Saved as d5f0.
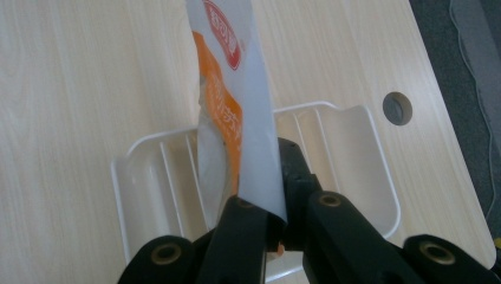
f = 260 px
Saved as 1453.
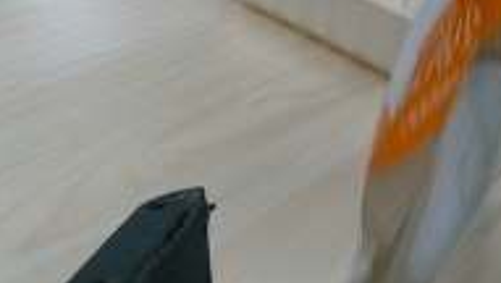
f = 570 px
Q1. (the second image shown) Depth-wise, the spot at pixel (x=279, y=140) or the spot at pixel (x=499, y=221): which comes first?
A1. The spot at pixel (x=499, y=221)

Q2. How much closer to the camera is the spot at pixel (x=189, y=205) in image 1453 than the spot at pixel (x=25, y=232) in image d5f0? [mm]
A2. 159 mm

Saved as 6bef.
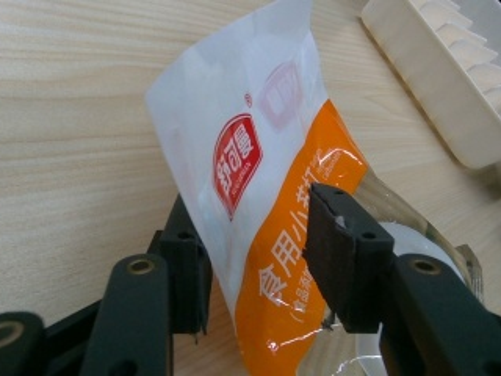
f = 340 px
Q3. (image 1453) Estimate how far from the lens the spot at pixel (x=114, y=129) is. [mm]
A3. 321 mm

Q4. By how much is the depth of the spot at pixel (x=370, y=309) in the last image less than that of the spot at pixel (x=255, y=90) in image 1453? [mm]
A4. 286 mm

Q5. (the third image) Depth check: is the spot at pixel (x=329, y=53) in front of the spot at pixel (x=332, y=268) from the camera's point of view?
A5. No

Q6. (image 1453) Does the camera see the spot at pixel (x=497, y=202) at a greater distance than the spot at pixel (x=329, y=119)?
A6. No

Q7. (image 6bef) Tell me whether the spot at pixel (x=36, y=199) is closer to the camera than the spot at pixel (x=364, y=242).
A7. No

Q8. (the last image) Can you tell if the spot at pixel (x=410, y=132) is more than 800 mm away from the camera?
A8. No

